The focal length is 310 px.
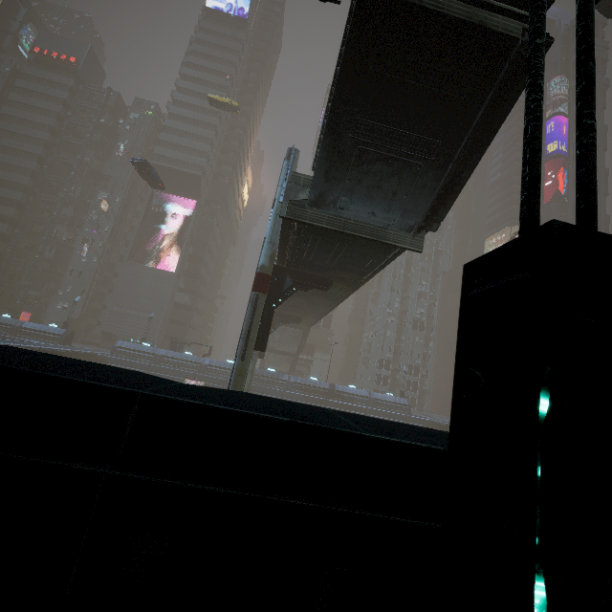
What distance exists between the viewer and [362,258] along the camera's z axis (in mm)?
14391

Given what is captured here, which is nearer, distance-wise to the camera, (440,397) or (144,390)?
(144,390)

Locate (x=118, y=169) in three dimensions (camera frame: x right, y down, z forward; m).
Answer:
(-35.46, -25.72, 57.75)

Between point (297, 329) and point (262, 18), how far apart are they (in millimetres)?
76612

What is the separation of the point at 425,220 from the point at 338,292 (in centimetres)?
977

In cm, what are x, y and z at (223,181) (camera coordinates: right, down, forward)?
(-1687, -2545, 6241)

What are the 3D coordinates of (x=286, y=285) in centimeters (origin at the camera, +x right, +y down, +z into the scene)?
(-111, -116, 1733)

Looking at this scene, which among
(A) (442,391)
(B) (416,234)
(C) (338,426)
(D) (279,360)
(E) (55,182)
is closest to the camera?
(C) (338,426)

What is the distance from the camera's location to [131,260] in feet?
186

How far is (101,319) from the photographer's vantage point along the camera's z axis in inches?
2111

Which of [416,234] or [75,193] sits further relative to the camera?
[75,193]

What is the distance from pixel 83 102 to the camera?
189 ft

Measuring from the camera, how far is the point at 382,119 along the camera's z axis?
9141mm

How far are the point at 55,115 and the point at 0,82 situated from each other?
12938mm

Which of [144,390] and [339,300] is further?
[339,300]

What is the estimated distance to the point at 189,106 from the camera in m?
57.7

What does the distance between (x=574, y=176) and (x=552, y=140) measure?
486 inches

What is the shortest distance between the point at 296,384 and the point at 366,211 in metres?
34.8

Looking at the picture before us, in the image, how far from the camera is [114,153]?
58281 millimetres

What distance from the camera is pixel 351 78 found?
8.52 m

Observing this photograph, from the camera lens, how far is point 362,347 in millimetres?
69625

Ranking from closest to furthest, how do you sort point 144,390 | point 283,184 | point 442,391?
1. point 144,390
2. point 283,184
3. point 442,391

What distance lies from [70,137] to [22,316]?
33051 mm
